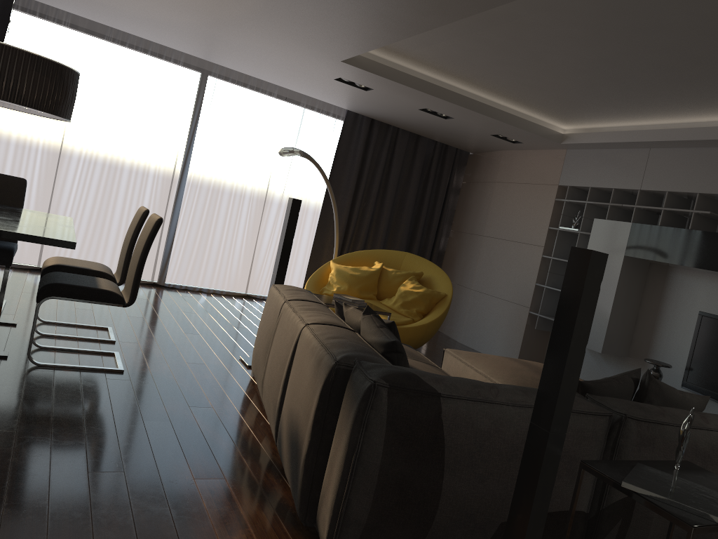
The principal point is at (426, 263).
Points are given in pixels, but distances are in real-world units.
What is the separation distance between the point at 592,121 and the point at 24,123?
5566 millimetres

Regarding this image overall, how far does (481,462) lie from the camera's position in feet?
7.29

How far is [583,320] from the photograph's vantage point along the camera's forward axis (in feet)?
6.27

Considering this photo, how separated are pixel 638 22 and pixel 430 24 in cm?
123

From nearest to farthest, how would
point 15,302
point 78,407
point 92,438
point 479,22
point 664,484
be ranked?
point 664,484
point 92,438
point 78,407
point 479,22
point 15,302

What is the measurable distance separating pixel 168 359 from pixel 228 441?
1.42 m

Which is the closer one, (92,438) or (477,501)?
(477,501)

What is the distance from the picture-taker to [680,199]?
5682mm

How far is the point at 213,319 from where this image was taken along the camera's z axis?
5866 millimetres

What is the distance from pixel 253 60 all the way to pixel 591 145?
11.3ft

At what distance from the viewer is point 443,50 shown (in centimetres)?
491

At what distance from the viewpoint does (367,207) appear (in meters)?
7.97

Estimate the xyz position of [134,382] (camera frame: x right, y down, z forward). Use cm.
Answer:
(-171, 69, 361)

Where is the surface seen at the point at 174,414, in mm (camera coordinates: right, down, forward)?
(-1329, 794, 3243)

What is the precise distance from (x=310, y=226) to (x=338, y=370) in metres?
5.72

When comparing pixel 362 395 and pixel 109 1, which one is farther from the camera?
pixel 109 1

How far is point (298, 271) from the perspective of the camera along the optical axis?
7915mm

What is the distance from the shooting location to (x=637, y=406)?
260 centimetres

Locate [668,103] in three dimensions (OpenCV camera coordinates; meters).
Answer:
(1.95, -1.29, 4.97)

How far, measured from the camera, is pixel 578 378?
6.36 feet

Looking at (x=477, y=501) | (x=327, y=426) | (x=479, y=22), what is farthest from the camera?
(x=479, y=22)

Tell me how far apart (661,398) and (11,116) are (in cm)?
622

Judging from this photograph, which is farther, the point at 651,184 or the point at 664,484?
the point at 651,184
